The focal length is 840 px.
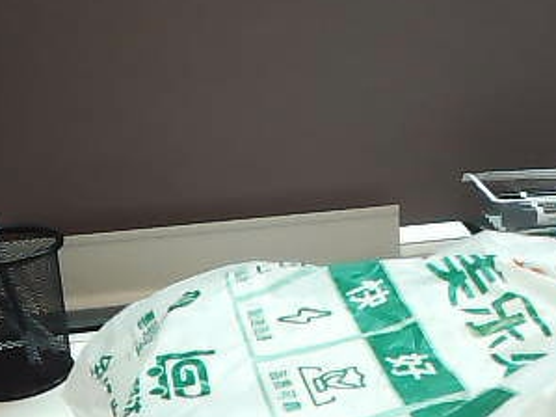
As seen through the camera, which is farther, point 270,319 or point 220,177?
point 220,177

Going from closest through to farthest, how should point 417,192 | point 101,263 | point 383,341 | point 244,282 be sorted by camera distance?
point 383,341, point 244,282, point 101,263, point 417,192

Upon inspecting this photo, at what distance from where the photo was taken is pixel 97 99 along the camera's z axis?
0.74 metres

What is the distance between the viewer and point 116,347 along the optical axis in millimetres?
389

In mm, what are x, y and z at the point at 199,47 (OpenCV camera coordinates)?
(-68, -140, 741)

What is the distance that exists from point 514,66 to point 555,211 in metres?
0.18

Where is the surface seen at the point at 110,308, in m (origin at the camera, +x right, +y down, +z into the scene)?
(-0.145, 0.086, 0.724)

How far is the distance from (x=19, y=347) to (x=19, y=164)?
0.22 metres

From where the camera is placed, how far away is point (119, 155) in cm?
75.4

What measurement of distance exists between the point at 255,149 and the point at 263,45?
3.66 inches

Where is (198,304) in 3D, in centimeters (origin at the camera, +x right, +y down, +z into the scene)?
(-3.4, 4.1, 36.1)

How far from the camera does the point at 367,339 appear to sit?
0.32 meters

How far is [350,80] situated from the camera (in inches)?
30.63

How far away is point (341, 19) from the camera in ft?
2.49

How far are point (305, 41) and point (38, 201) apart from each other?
27.8 centimetres

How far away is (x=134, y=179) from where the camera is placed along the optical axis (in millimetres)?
763

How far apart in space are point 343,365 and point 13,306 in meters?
0.33

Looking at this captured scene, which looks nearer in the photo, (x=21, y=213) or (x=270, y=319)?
(x=270, y=319)

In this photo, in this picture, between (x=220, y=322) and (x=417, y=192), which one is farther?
(x=417, y=192)

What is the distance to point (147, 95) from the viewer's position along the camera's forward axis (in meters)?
0.74

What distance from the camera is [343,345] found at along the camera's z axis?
0.32 meters

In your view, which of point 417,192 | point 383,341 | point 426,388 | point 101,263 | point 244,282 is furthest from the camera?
point 417,192

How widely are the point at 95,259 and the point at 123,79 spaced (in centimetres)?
16.0
